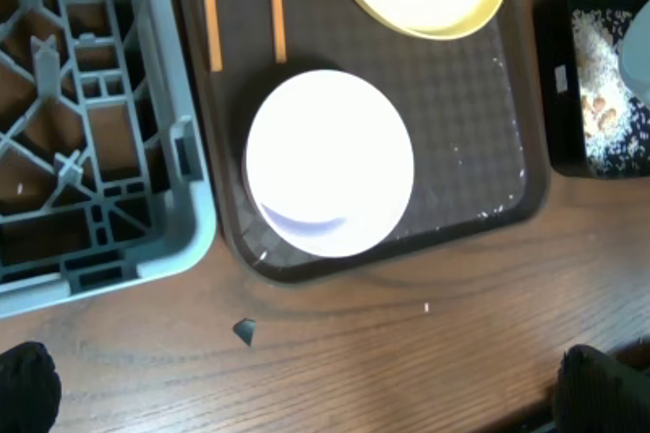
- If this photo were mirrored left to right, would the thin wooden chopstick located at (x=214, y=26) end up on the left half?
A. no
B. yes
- A
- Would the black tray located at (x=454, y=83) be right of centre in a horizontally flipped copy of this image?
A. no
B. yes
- A
